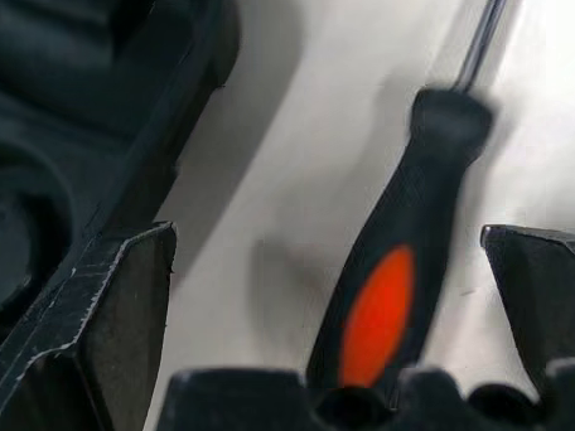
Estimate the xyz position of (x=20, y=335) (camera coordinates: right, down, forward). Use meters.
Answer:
(-0.032, 0.015, 0.061)

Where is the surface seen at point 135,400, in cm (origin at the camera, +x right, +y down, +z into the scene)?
(-2.2, 2.7, 7.3)

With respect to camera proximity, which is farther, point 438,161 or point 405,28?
point 405,28

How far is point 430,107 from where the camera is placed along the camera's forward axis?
11.5 cm

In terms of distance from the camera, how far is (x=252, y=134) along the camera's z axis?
13.6 centimetres

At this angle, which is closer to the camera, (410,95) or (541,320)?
(541,320)

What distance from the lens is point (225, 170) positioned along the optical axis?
0.441ft

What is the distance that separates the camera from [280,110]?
136 mm

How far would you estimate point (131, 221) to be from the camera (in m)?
0.12

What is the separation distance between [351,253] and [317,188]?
0.89 inches

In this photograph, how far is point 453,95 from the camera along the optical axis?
0.378 ft

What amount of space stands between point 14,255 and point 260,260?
60 millimetres

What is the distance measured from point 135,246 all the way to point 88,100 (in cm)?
8.1

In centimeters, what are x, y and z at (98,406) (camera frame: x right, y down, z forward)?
(-2.3, 2.4, 6.2)

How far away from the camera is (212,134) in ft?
0.45

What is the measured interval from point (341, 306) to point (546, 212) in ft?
0.18

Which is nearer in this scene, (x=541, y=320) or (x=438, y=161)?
(x=541, y=320)

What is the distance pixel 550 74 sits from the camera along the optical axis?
127mm

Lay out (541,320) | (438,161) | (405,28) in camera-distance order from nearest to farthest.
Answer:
(541,320) < (438,161) < (405,28)

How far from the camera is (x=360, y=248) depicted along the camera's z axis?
0.366ft

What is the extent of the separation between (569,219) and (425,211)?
38 millimetres

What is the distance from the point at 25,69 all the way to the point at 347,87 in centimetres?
9.4

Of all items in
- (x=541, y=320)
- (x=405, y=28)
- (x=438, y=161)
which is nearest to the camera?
(x=541, y=320)
